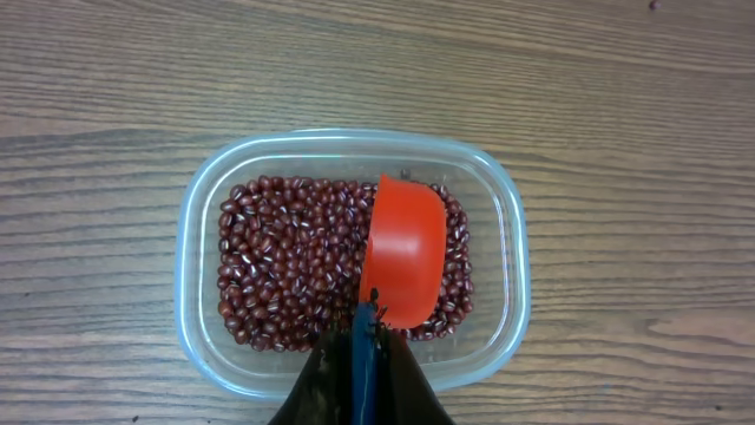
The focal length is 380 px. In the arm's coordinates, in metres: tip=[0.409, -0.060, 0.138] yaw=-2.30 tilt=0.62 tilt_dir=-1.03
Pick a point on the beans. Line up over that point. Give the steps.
Beans: pixel (289, 272)
Going straight down, the gripper lands at: (373, 351)
Offset right in the picture ~ -0.022 m
Offset up in the picture ~ 0.019 m
Picture right, in the arm's axes = (cos(yaw), sin(yaw)) = (cos(-2.30), sin(-2.30)) = (-0.666, -0.746)
Picture up, in the arm's axes = (-sin(yaw), cos(yaw)) = (0.746, -0.666)
Move = offset right * picture right + offset up * picture up = -0.022 * (-0.666, -0.746) + 0.019 * (0.746, -0.666) = (0.029, 0.004) m
Target = tip + move = (0.409, -0.060) + (0.029, 0.004) = (0.438, -0.056) m
Distance to move = sqrt(0.029**2 + 0.004**2) = 0.029 m
Already lined up (within 0.02 m)? 0.029 >= 0.02, so no
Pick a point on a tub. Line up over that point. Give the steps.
Tub: pixel (189, 255)
Going straight down, the gripper lands at: (373, 351)
Offset right in the picture ~ -0.063 m
Offset up in the picture ~ 0.025 m
Picture right, in the arm's axes = (cos(yaw), sin(yaw)) = (cos(-2.30), sin(-2.30)) = (-0.666, -0.746)
Picture up, in the arm's axes = (-sin(yaw), cos(yaw)) = (0.746, -0.666)
Move = offset right * picture right + offset up * picture up = -0.063 * (-0.666, -0.746) + 0.025 * (0.746, -0.666) = (0.061, 0.030) m
Target = tip + move = (0.409, -0.060) + (0.061, 0.030) = (0.470, -0.030) m
Distance to move = sqrt(0.061**2 + 0.030**2) = 0.068 m
Already lined up (within 0.02 m)? 0.068 >= 0.02, so no
